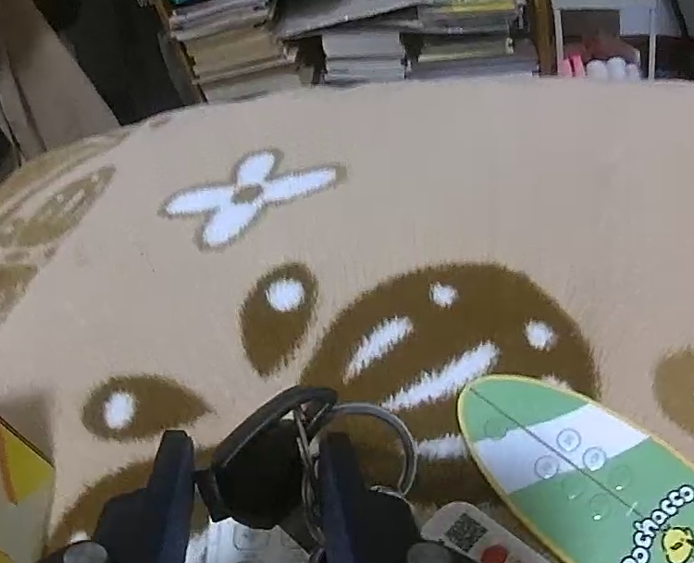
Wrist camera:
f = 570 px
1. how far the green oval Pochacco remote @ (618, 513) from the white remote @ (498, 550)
1.7 in
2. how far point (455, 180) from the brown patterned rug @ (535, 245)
2.6 in
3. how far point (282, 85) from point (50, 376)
34.3 in
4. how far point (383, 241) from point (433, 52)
33.0 in
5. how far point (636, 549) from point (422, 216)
7.4 in
